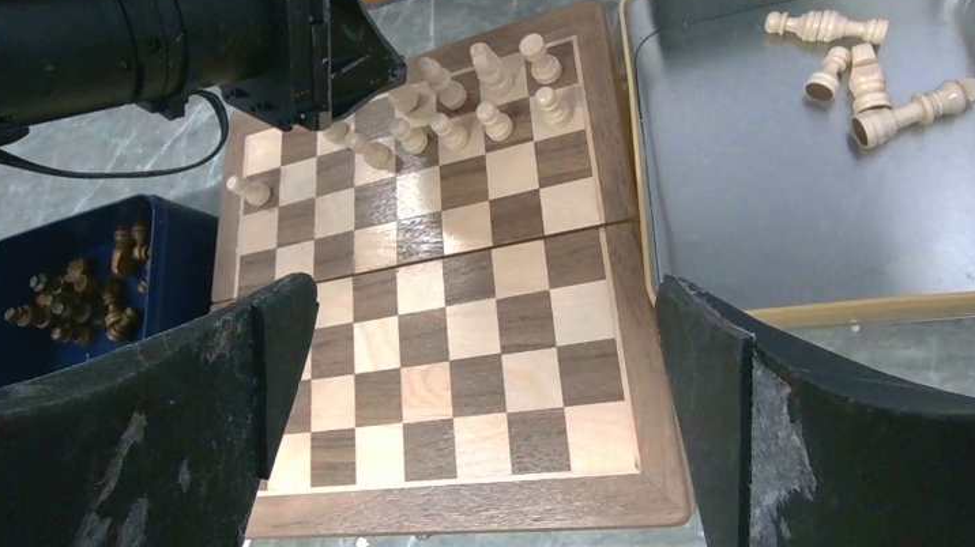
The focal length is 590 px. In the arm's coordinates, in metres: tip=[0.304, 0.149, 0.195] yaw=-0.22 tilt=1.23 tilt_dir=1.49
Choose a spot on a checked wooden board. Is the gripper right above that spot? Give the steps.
Checked wooden board: pixel (444, 343)
Spot straight below the gripper: (615, 356)
Offset right in the image ≈ -0.095 m
Offset up in the image ≈ 0.011 m
Image right, in the arm's axes = (cos(yaw), sin(yaw)) = (cos(-0.22), sin(-0.22)) = (0.976, -0.218)
Image up, in the arm's axes = (-sin(yaw), cos(yaw)) = (0.218, 0.976)
Move = offset right × image right + offset up × image up = -0.095 × (0.976, -0.218) + 0.011 × (0.218, 0.976) = (-0.090, 0.031) m
New position = tip + move = (0.304, 0.149) + (-0.090, 0.031) = (0.214, 0.180) m
Length of the move = √((-0.090)² + 0.031²) = 0.095 m
Lined up (within 0.02 m)? 0.095 ≥ 0.02, so no
